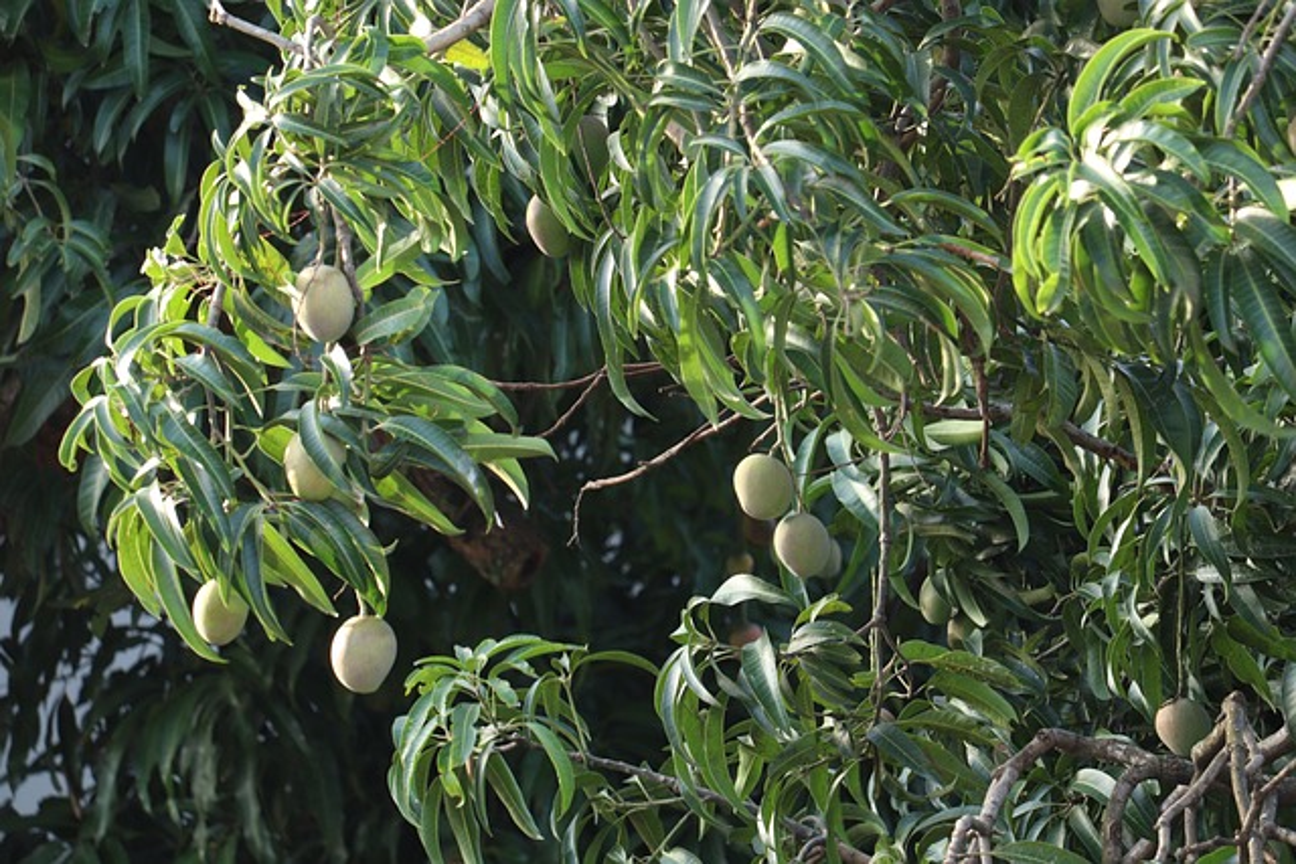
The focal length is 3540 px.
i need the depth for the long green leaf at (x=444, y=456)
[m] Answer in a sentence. Seen from the camera, the long green leaf at (x=444, y=456) lies at a depth of 4.10 meters.
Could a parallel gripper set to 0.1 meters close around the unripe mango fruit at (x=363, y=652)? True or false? true
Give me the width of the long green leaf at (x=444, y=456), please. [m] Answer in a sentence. The span of the long green leaf at (x=444, y=456) from edge to edge is 0.03 meters.
